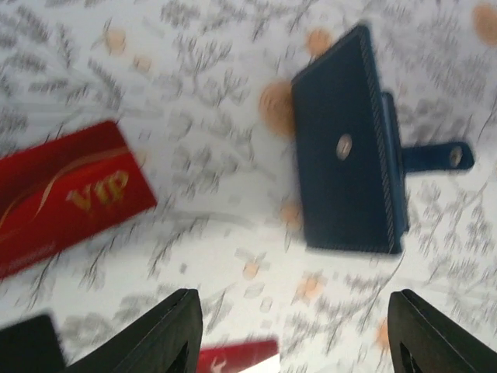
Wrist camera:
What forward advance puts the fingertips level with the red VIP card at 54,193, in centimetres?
about 7.7 centimetres
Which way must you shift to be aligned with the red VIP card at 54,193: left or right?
left
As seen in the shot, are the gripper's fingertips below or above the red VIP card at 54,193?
below
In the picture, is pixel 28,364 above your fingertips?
no
